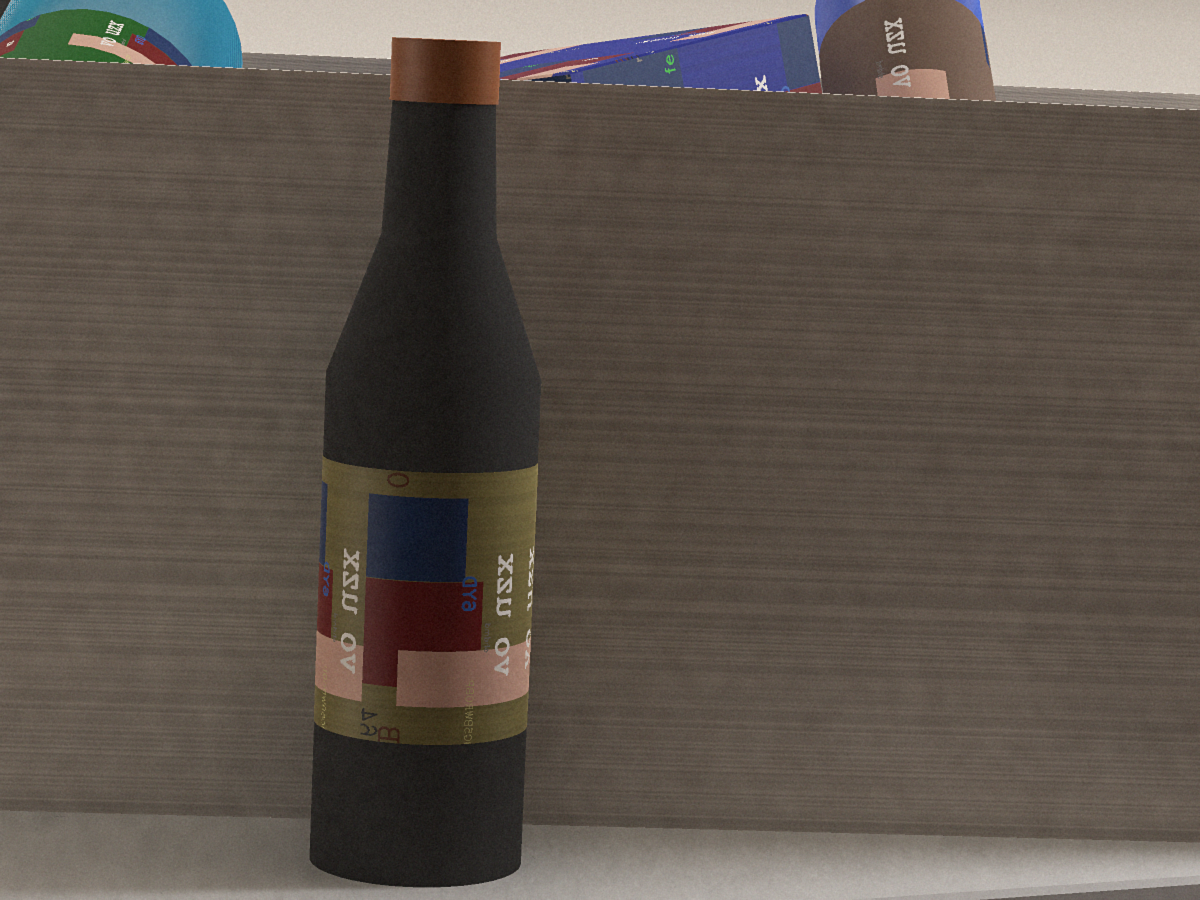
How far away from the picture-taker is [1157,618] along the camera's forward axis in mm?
979

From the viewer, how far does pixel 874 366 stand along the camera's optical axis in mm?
963

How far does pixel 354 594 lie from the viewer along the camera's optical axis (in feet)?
2.932

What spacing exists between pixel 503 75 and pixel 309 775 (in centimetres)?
25.1

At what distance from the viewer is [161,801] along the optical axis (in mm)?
966

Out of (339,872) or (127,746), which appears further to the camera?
(127,746)

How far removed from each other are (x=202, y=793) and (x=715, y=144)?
24.3 cm

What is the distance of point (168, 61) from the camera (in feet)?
3.565

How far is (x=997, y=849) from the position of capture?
97.0 cm

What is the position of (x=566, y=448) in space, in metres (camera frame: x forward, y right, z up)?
(0.960, -0.010, 0.000)

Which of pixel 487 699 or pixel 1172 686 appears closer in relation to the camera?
pixel 487 699

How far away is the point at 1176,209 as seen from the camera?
3.161ft

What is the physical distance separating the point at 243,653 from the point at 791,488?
0.169 meters

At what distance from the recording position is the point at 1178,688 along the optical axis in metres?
0.983

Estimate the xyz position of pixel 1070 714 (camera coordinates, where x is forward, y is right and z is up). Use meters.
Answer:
(0.981, 0.141, -0.079)

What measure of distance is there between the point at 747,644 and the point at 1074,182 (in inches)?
6.57

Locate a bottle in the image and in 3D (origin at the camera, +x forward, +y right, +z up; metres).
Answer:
(428, 511), at (0.885, -0.046, -0.017)
